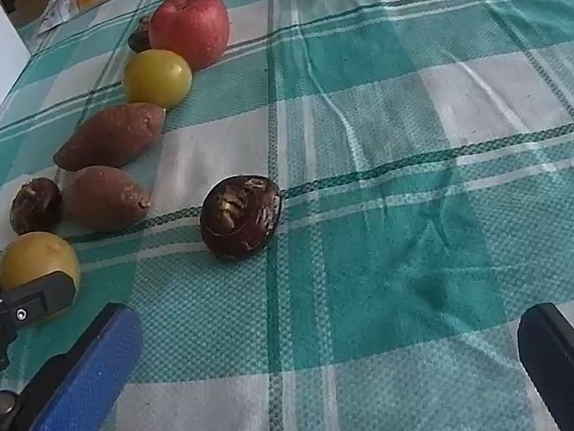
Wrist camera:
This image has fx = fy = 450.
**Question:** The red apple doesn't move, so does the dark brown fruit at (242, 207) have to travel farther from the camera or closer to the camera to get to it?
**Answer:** farther

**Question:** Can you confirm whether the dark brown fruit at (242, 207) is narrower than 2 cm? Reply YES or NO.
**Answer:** NO

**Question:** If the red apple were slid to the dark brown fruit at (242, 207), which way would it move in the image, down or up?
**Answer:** down

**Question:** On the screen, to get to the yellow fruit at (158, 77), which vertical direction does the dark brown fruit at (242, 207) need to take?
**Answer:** up

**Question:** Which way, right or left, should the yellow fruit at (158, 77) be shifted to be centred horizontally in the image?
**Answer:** right

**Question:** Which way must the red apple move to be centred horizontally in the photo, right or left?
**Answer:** right

